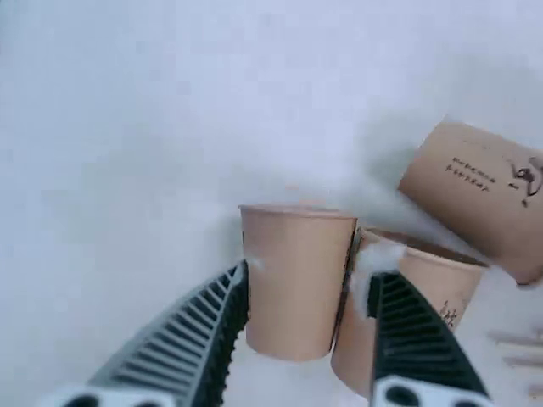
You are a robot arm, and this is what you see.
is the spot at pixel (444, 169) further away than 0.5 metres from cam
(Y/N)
N
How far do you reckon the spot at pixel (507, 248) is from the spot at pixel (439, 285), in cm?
4.5 centimetres
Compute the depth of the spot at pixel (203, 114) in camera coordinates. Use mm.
293 millimetres
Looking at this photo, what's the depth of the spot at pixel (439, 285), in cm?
17.5 centimetres
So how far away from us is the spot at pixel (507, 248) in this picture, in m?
0.190 metres
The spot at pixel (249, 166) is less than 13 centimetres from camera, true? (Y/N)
N
